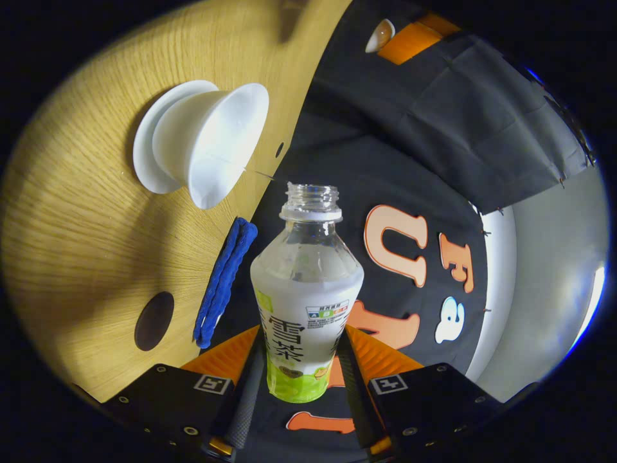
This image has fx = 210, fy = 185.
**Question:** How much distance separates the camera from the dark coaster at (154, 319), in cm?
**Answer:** I'd say 17.5 centimeters.

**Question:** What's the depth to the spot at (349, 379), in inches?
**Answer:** 3.2 inches from the camera.

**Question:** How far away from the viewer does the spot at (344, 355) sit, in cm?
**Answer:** Around 10.2 centimeters.

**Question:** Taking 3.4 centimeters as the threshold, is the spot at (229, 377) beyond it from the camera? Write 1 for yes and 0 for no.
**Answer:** 1

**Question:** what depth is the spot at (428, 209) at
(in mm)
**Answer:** Roughly 801 millimeters from the viewpoint.

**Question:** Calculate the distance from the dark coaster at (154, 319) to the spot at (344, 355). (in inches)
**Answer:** It comes to 8.8 inches.

